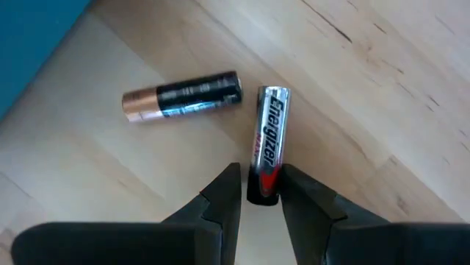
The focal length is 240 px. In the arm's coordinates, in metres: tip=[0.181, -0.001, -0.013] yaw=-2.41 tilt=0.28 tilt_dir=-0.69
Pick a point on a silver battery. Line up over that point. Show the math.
Silver battery: at (268, 140)
Spot straight below the gripper: (261, 175)
Error right in the image: about 0.001 m
Error up in the image: about 0.018 m
Image right, in the arm's axes = (cos(yaw), sin(yaw)) = (cos(-2.41), sin(-2.41)) = (-0.744, -0.668)
Image up, in the arm's axes = (-sin(yaw), cos(yaw)) = (0.668, -0.744)
Move = error right * image right + error up * image up = 0.001 * (-0.744, -0.668) + 0.018 * (0.668, -0.744) = (0.011, -0.014) m
New position = tip + move = (0.181, -0.001) + (0.011, -0.014) = (0.192, -0.015) m
Length of the move = sqrt(0.011^2 + (-0.014)^2) = 0.018 m
Lined up already (within 0.02 m)? 0.018 < 0.02, so yes
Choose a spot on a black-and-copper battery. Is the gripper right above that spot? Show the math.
Black-and-copper battery: at (183, 96)
Spot straight below the gripper: (261, 175)
Error right in the image: about -0.033 m
Error up in the image: about 0.035 m
Image right, in the arm's axes = (cos(yaw), sin(yaw)) = (cos(-2.41), sin(-2.41)) = (-0.744, -0.668)
Image up, in the arm's axes = (-sin(yaw), cos(yaw)) = (0.668, -0.744)
Move = error right * image right + error up * image up = -0.033 * (-0.744, -0.668) + 0.035 * (0.668, -0.744) = (0.048, -0.004) m
New position = tip + move = (0.181, -0.001) + (0.048, -0.004) = (0.229, -0.005) m
Length of the move = sqrt(0.048^2 + (-0.004)^2) = 0.048 m
Lined up (within 0.02 m)? 0.048 >= 0.02, so no
